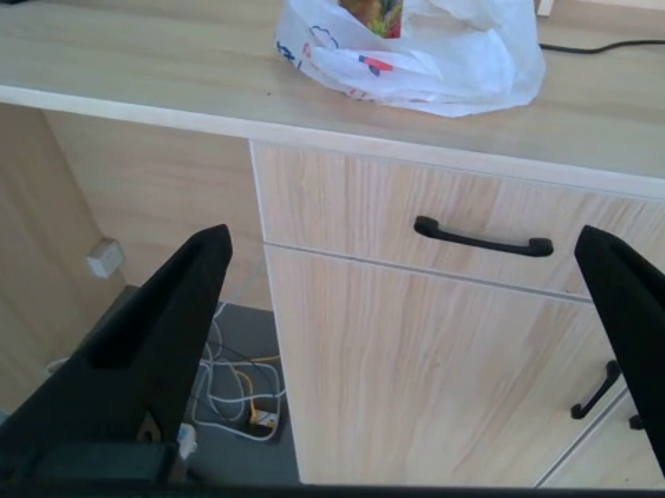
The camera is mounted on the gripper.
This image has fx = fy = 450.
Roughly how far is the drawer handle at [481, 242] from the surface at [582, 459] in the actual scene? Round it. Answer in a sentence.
distance from the drawer handle at [481, 242] to the surface at [582, 459] is roughly 19 inches
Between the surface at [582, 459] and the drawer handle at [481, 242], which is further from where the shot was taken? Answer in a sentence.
Comparing the surface at [582, 459] and the drawer handle at [481, 242], the more distant object is the surface at [582, 459].
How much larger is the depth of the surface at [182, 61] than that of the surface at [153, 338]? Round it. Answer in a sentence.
The surface at [182, 61] is farther from the camera than the surface at [153, 338] by 16 inches.
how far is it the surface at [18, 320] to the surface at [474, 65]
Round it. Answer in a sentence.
The distance from the surface at [18, 320] to the surface at [474, 65] is 48 inches.
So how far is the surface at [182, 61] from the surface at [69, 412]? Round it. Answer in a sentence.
A string stretched from the surface at [182, 61] to the surface at [69, 412] would measure 19 inches.
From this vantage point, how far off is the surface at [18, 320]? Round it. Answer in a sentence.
The depth of the surface at [18, 320] is 45 inches.
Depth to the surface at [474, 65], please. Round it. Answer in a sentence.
By my estimate, the surface at [474, 65] is 13 inches from the camera.
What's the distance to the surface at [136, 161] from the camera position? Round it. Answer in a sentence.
From where the picture was taken, the surface at [136, 161] is about 44 inches away.
